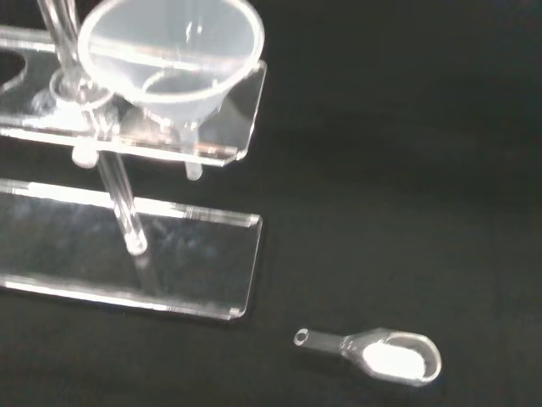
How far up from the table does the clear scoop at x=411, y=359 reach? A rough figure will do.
2 cm

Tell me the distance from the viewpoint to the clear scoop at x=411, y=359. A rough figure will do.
39 cm

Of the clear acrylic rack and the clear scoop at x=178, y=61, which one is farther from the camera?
the clear acrylic rack

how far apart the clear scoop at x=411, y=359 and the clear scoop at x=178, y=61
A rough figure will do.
27 cm

